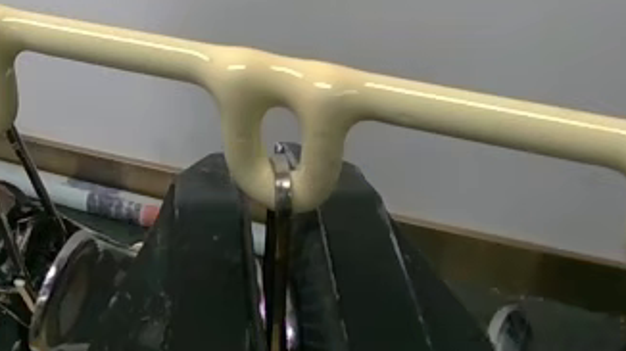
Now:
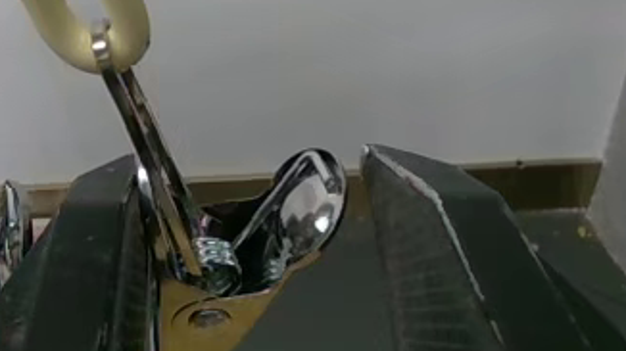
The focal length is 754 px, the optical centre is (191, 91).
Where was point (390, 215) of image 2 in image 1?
on the gripper
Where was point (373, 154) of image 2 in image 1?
on the gripper
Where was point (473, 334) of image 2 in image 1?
on the gripper
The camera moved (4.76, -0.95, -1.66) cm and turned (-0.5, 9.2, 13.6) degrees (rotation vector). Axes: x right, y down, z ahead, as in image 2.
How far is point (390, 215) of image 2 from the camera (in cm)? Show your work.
Match in image 1: it moves with the camera, so can't triangulate
Depth by eye ≈ 9.2 cm
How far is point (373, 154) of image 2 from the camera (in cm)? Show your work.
Match in image 1: it moves with the camera, so can't triangulate
Depth by eye ≈ 10.1 cm
